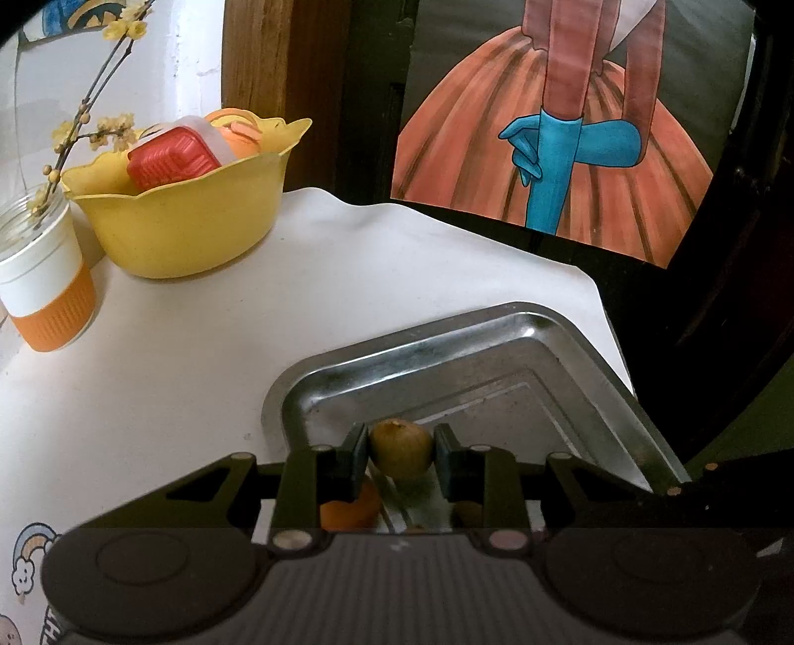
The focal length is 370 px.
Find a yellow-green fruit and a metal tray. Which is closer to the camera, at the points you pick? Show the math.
Yellow-green fruit: pixel (401, 444), depth ≈ 14.1 cm
Metal tray: pixel (514, 377), depth ≈ 21.7 cm
Comparison: 14.1 < 21.7
Closer: yellow-green fruit
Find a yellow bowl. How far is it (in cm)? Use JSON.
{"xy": [188, 227], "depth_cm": 20.3}
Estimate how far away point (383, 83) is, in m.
0.454
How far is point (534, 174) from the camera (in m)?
0.532
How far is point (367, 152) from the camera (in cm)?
54.2
